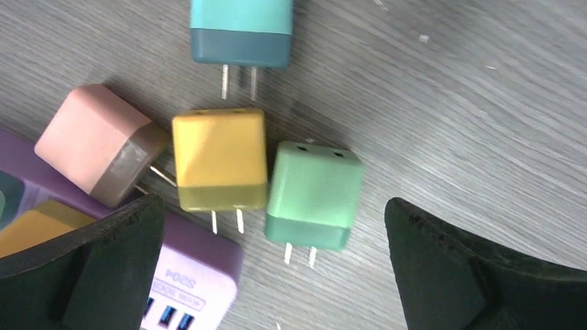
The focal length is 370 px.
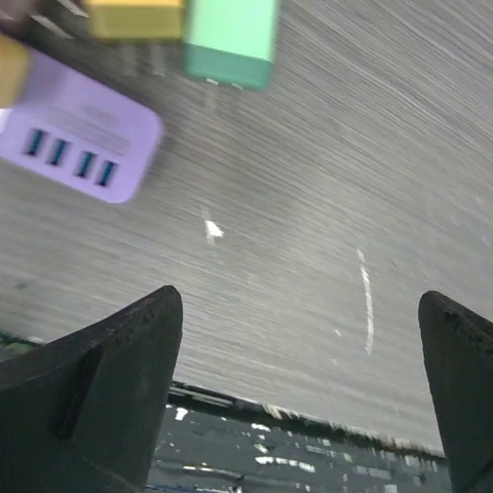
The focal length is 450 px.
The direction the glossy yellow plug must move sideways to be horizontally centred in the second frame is right.
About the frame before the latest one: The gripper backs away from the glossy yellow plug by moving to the right.
